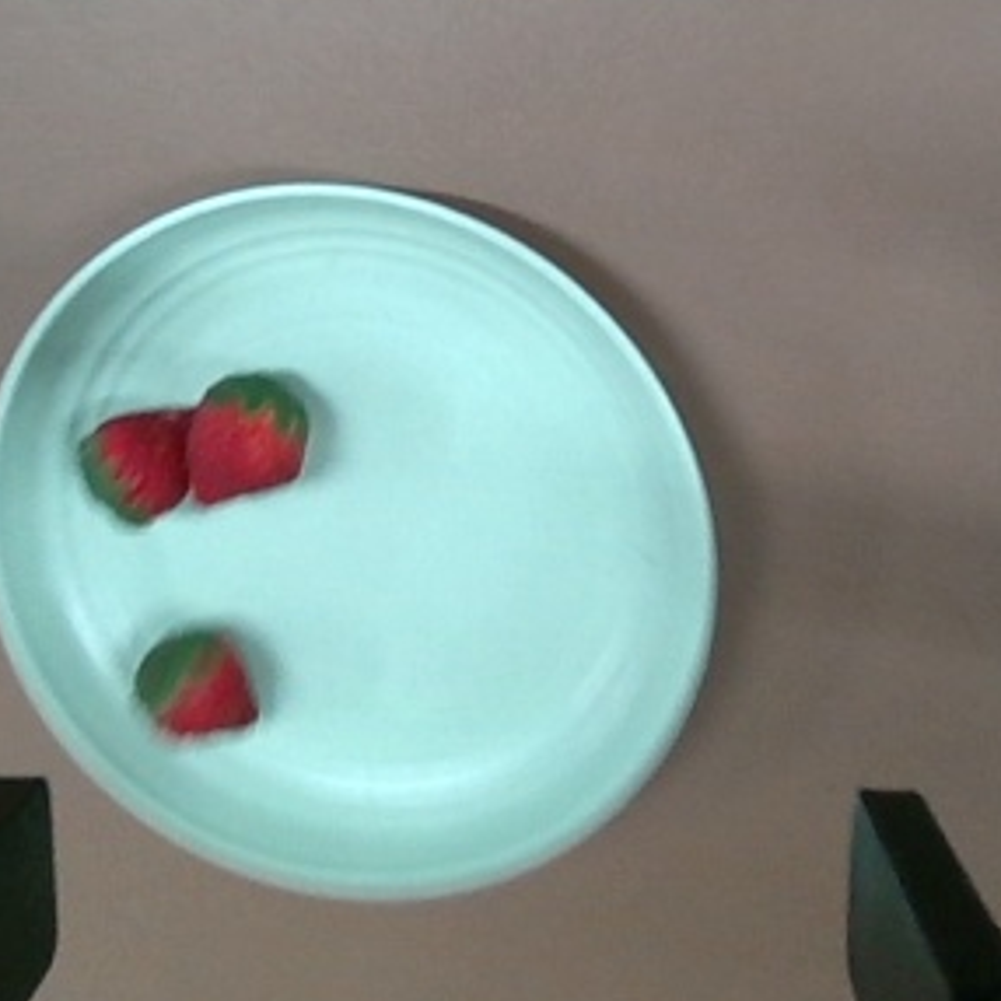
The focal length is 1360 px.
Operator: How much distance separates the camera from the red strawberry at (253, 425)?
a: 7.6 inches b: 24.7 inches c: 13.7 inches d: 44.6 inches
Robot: c
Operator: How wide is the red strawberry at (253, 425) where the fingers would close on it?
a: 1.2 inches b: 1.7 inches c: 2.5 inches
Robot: a
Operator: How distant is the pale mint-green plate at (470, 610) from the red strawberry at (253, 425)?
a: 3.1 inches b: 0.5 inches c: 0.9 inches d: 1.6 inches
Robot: a
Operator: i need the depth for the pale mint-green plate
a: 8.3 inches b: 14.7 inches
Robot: b
